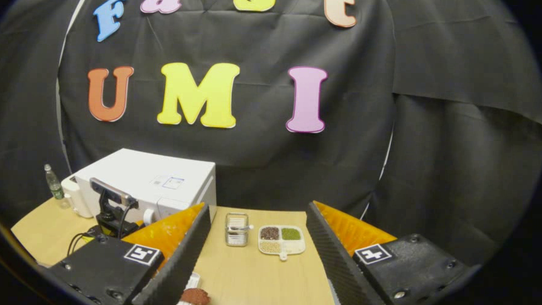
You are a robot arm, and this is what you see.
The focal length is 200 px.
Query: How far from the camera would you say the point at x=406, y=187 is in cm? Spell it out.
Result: Sixty-three centimetres.
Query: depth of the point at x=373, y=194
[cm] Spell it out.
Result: Eighty-six centimetres.
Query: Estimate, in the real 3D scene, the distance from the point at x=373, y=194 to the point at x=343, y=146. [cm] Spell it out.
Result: Thirty-five centimetres.
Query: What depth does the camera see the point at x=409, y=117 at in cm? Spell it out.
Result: Sixty-two centimetres.
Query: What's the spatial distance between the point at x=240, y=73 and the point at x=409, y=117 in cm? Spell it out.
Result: Seventy-three centimetres.
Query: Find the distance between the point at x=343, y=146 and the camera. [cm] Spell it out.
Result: Eighty centimetres.
